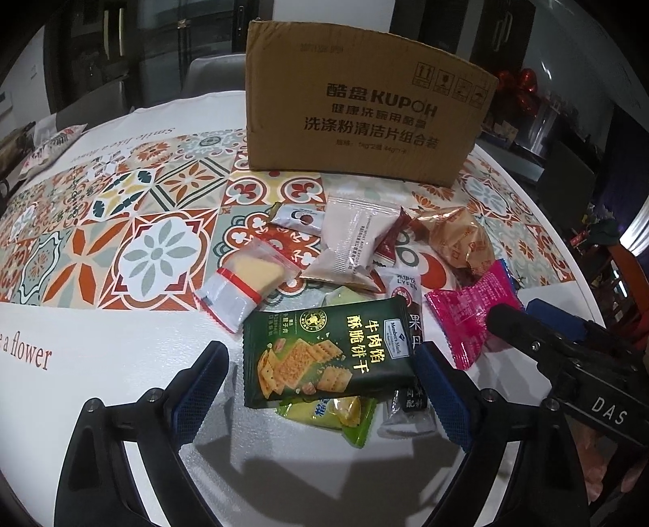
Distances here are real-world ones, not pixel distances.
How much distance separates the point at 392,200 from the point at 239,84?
0.555m

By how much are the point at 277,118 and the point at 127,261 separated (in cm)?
16.9

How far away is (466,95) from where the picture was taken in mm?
155

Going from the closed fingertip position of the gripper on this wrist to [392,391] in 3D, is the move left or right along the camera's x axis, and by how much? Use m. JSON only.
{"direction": "right", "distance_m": 0.035}

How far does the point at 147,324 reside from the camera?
0.412ft

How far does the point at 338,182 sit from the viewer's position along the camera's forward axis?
0.749 feet

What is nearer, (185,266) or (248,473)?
(248,473)

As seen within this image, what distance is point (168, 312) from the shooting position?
0.133m

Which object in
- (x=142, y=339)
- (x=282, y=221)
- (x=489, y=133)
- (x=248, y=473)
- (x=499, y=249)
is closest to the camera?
(x=248, y=473)

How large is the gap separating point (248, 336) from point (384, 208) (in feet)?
0.385

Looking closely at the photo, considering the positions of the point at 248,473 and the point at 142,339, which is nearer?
the point at 248,473

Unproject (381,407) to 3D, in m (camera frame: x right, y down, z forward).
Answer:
(0.031, 0.069, 0.115)

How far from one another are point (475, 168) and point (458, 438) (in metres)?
0.400

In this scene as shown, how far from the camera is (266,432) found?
104 mm

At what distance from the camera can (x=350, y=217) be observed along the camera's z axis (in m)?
0.155

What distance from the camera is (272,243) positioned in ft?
0.565

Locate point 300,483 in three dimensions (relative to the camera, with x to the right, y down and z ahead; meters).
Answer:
(-0.010, 0.100, 0.089)

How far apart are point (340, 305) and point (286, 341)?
3.4 centimetres

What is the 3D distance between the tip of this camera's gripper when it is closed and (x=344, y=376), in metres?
0.030

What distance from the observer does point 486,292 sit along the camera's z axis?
12.9 centimetres

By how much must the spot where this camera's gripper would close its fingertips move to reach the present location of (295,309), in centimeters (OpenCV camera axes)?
(-1.5, -1.5, 1.5)

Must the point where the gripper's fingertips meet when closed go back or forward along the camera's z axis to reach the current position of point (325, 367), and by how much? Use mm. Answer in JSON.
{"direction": "back", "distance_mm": 22}

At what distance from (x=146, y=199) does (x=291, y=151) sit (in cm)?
15.1

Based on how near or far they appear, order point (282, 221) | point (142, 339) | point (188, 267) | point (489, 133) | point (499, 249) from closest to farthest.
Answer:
point (142, 339) → point (188, 267) → point (282, 221) → point (499, 249) → point (489, 133)

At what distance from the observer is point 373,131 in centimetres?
19.6

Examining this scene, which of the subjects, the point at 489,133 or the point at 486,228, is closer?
the point at 486,228

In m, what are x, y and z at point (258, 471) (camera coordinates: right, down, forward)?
(-0.030, 0.095, 0.091)
